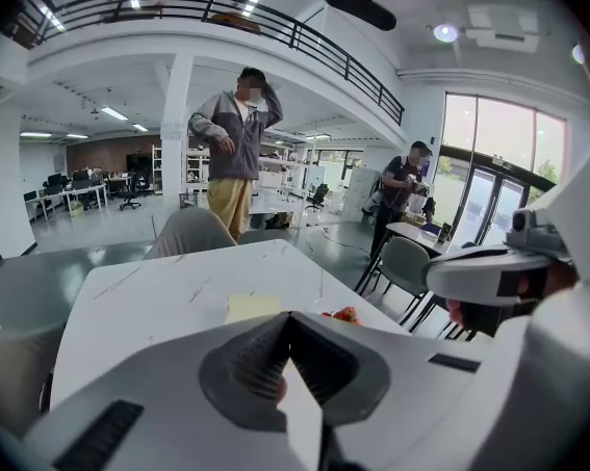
Q: Is the distance from the camera to the surface at x=385, y=155 smaller than the distance from the camera to the surface at x=292, y=232?
A: No.
Q: Is the distance from the camera to the surface at x=361, y=257 smaller than the distance from the camera to the surface at x=226, y=232?
A: No.
Q: Is the distance from the camera to the surface at x=239, y=180 smaller than the distance from the camera to the surface at x=407, y=251?
A: No.
Q: What is the depth value of the surface at x=159, y=219?
A: About 1.65 m.
Q: Please estimate how far the surface at x=385, y=155 lies from the surface at x=292, y=232.
A: About 3.86 m.
